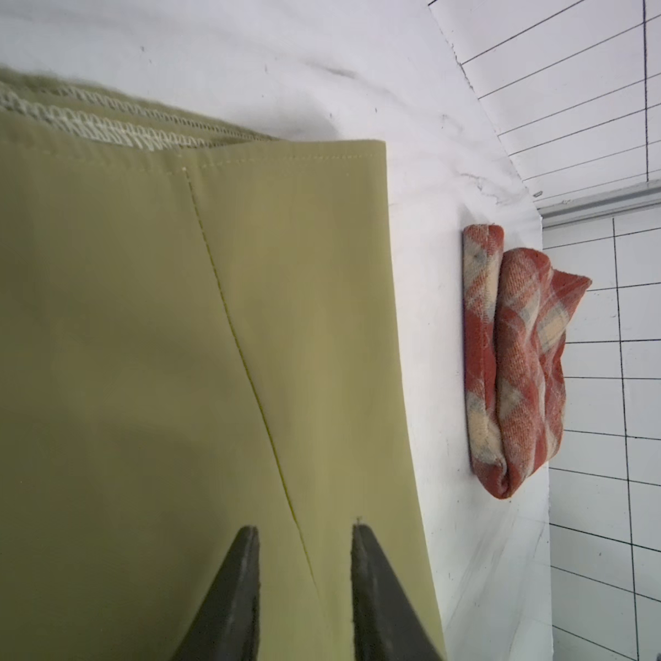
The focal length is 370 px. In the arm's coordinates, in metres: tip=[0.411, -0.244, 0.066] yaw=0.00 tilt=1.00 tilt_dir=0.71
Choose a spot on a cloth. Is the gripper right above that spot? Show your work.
Cloth: at (519, 297)
Spot straight below the gripper: (215, 511)
Error right in the image ≈ 0.288 m
Error up in the image ≈ 0.101 m
Image right, in the arm's axes = (cos(yaw), sin(yaw)) = (cos(0.00), sin(0.00)) = (1.000, 0.000)
Image up, in the arm's axes = (-sin(yaw), cos(yaw)) = (0.000, 1.000)
Move = error right × image right + error up × image up = 0.288 × (1.000, 0.000) + 0.101 × (0.000, 1.000) = (0.288, 0.101) m
New position = tip + move = (0.411, -0.244) + (0.288, 0.101) = (0.699, -0.143) m
Length of the move = √(0.288² + 0.101²) = 0.305 m
Lined up (within 0.02 m)? 0.305 ≥ 0.02, so no
